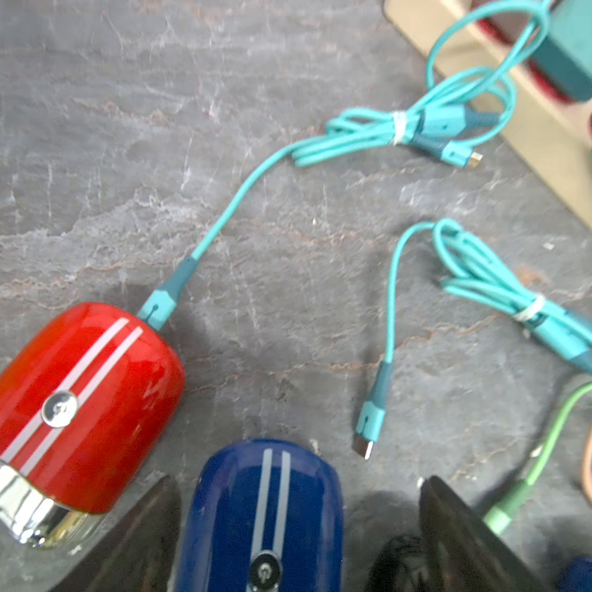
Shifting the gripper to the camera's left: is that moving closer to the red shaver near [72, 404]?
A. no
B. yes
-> B.
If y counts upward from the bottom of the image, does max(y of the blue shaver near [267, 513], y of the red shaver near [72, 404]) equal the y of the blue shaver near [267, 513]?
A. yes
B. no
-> B.
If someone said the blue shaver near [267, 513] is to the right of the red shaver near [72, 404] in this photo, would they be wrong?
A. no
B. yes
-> A.
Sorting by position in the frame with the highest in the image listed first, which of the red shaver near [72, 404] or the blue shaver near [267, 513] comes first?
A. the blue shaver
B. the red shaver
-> B.
